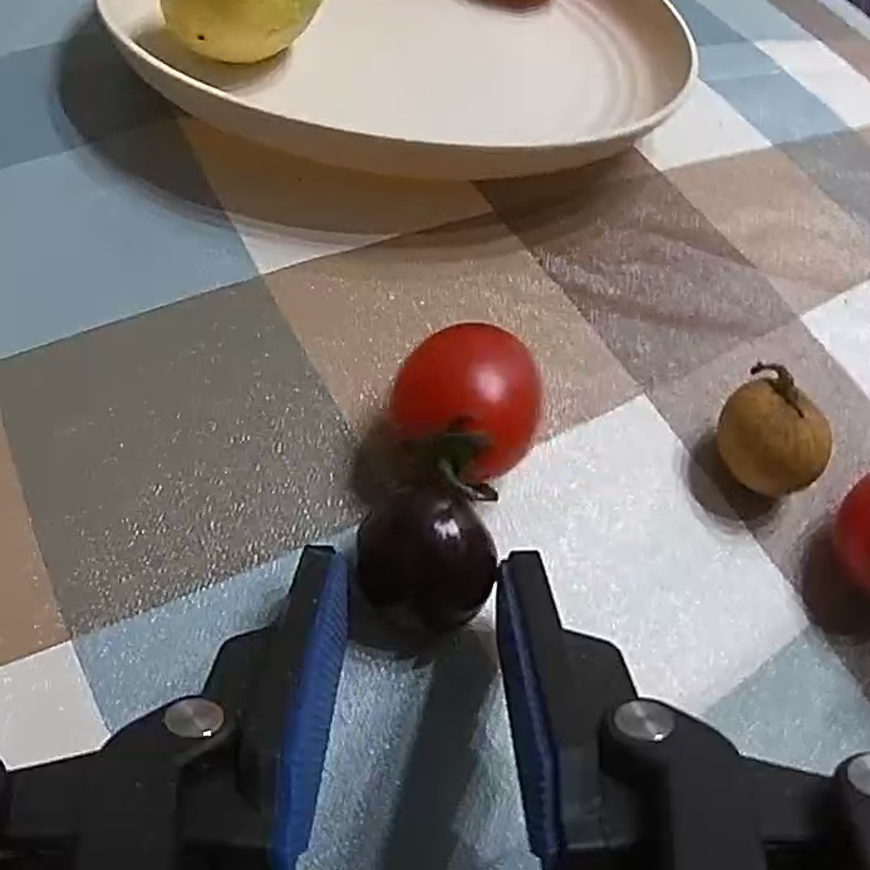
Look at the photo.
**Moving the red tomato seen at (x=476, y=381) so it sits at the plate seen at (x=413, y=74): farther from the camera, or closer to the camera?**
farther

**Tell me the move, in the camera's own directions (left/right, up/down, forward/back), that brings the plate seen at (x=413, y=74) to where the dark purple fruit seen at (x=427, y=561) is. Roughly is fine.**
0 cm to the right / 12 cm down / 12 cm back

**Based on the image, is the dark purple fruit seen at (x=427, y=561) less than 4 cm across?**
yes

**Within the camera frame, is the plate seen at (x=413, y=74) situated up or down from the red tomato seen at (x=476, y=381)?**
up

